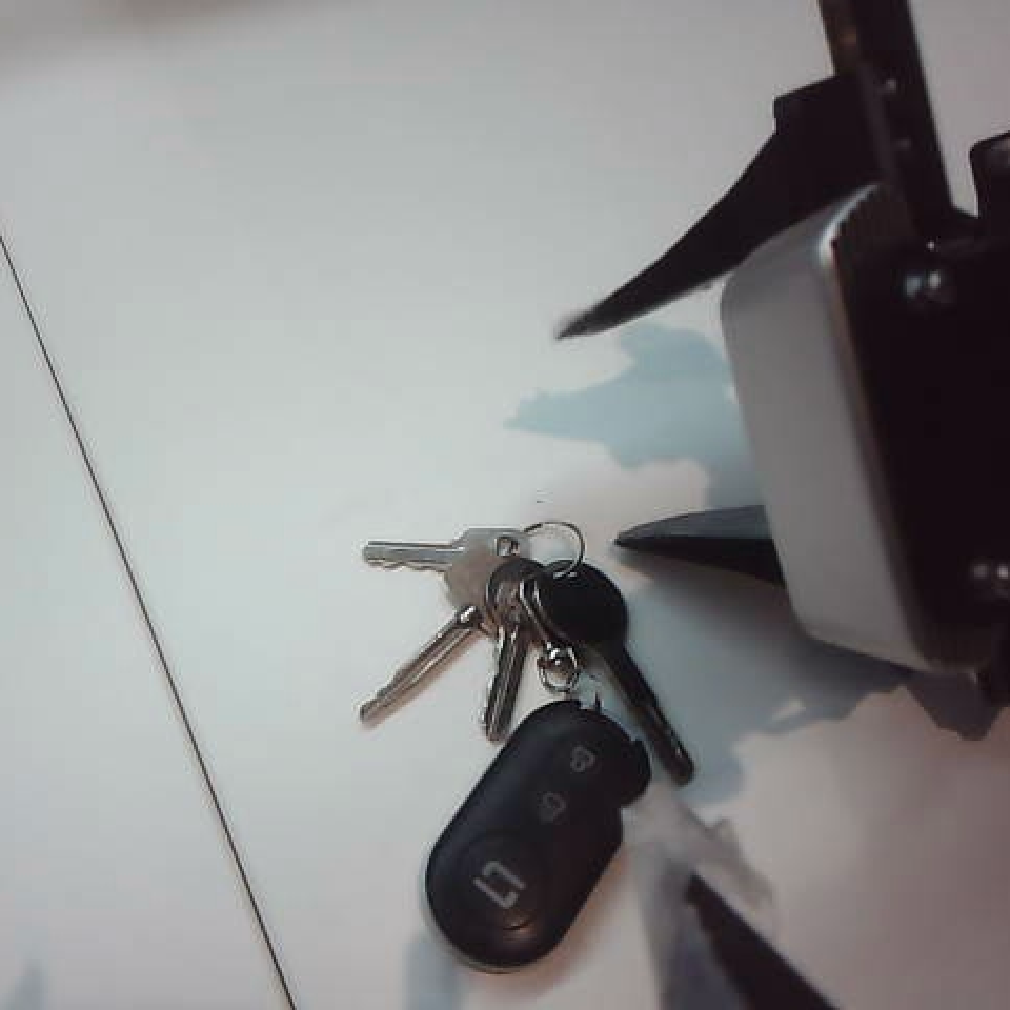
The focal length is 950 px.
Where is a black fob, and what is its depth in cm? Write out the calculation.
Pixel: (531, 855)
Edges: (457, 953), (612, 720)
Apparent size = sqrt((612 - 457)^2 + (953 - 720)^2) = 280 px
Physical size ≈ 6.9 cm
Distance = focal length * physical size / apparent size = 950 * 6.9 / 280 = 23.4 cm
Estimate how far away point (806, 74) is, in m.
0.406
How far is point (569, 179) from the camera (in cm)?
37.7
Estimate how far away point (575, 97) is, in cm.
40.6
